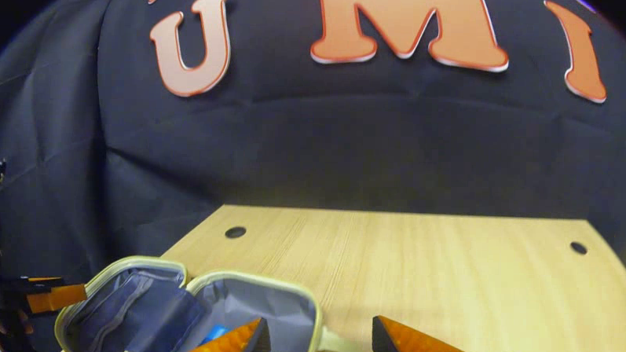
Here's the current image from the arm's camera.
sensor-to-surface at (278, 117) distance = 52.5 cm
depth order the surface at (275, 312) vs the surface at (319, 269) - farther = the surface at (319, 269)
depth at the surface at (496, 319) = 25.0 cm
